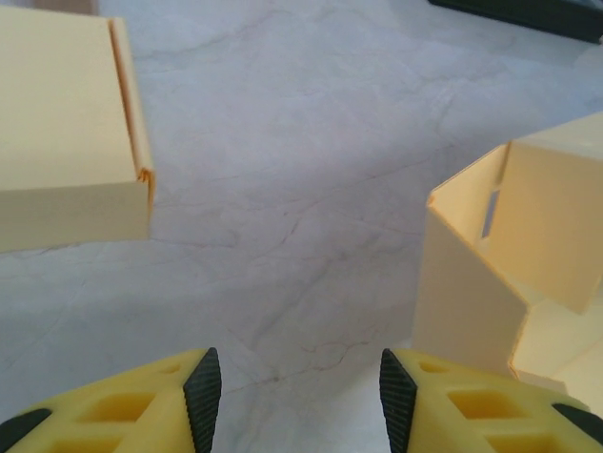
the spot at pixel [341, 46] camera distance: 12.9 in
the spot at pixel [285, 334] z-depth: 7.0 in
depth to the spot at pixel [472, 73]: 15.3 in
